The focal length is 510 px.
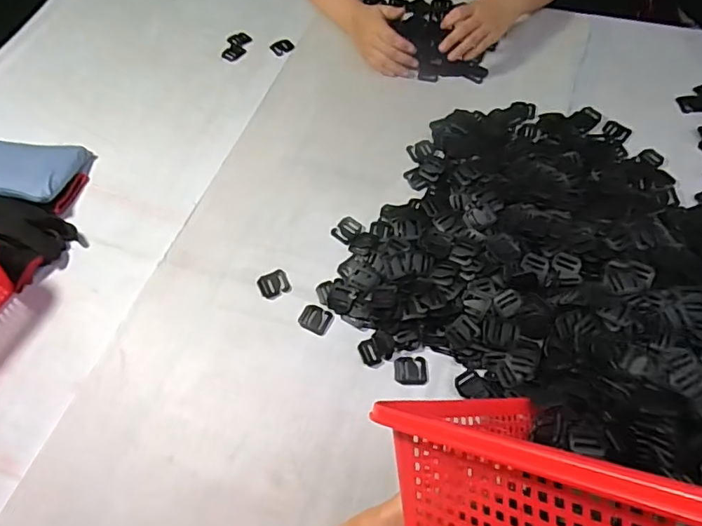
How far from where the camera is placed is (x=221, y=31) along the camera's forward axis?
33.88 inches

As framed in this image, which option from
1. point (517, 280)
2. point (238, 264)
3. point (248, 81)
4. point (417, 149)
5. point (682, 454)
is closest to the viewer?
point (682, 454)

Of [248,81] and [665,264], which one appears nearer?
[665,264]

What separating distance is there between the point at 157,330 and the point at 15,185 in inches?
11.45

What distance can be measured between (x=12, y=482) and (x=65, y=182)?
0.379m

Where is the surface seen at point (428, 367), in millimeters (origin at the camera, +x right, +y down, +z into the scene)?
(85, 115, 565)

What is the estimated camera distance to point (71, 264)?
0.661m

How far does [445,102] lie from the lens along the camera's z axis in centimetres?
75.4

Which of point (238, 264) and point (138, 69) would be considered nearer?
point (238, 264)

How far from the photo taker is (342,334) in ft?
1.930

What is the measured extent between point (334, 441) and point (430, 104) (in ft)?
1.620

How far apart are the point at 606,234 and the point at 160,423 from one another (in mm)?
545

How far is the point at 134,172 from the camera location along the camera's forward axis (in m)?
0.725

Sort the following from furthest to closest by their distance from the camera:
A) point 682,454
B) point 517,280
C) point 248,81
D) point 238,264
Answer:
point 248,81 > point 238,264 > point 517,280 > point 682,454

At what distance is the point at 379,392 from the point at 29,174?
54.4 centimetres

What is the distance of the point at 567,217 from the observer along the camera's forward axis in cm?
61.0

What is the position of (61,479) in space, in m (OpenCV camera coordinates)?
(-0.298, 0.223, 0.523)

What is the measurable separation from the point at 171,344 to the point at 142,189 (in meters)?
0.240

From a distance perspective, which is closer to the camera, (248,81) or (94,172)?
(94,172)

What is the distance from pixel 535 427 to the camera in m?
0.428

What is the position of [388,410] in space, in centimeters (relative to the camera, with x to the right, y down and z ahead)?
(2.5, 9.7, 33.7)

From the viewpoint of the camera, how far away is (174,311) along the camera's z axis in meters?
0.619

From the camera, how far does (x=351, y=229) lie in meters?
0.656
